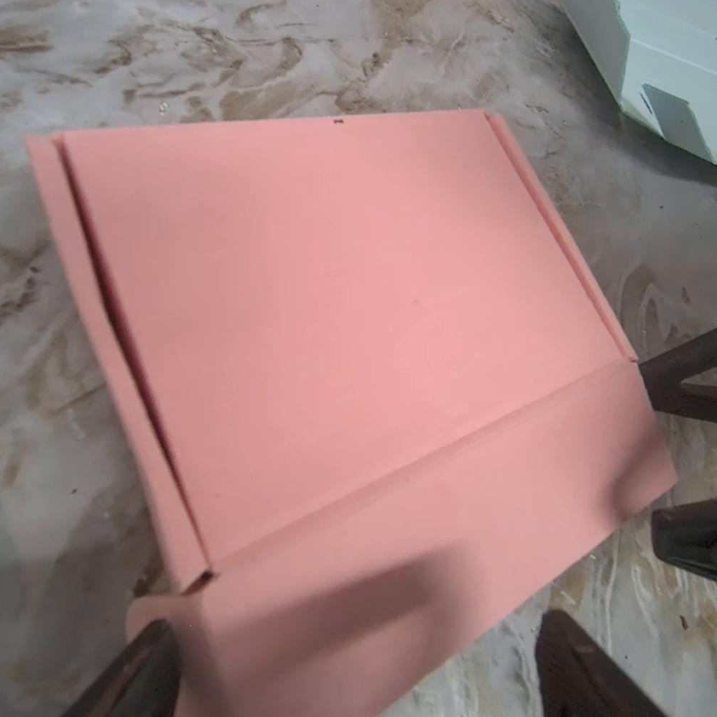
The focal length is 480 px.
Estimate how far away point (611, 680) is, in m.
0.074
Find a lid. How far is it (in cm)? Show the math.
Position in the image: (331, 321)
Edge pixels: (312, 119), (426, 673)
Size in the image = √((426 − 312)² + (673 − 119)²) = 566 px
Actual size ≈ 14.2 cm
Depth = focal length × actual size / size in the image = 480 × 14.2 / 566 = 12.0 cm
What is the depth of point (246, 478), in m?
0.102
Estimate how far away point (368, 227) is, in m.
0.140
